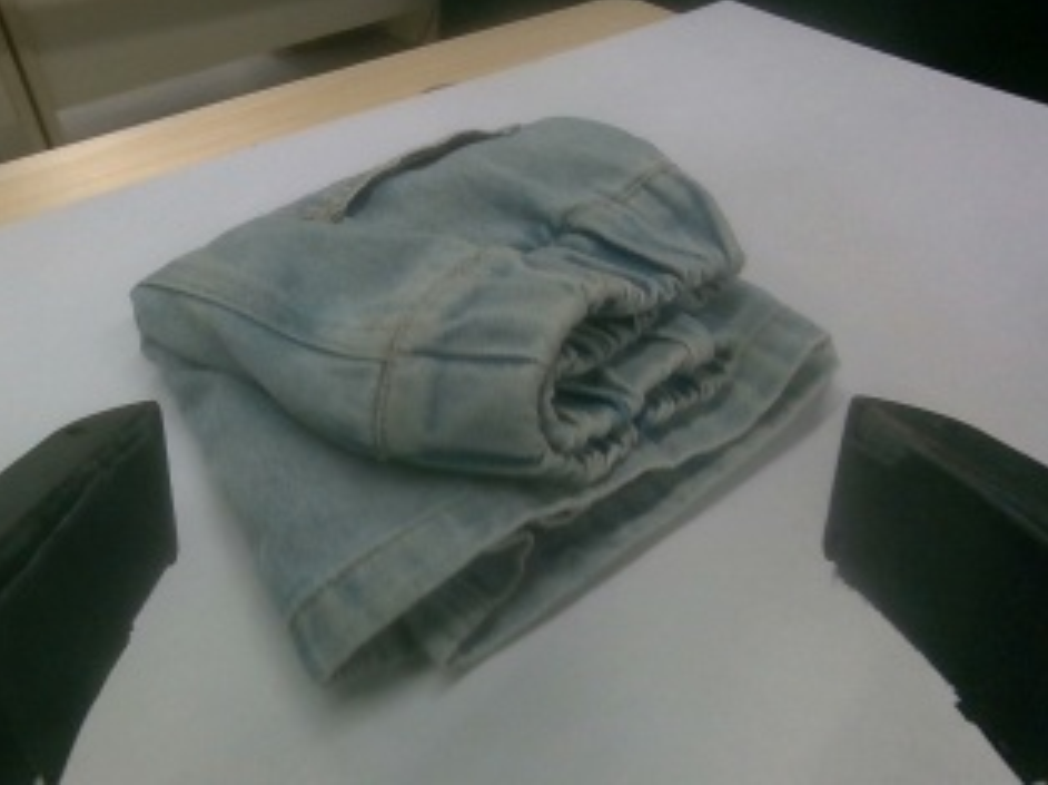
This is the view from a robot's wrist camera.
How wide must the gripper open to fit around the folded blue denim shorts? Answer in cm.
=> 17.4 cm
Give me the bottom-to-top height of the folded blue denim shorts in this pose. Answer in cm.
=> 6.6 cm
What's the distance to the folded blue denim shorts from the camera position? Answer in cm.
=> 17.9 cm
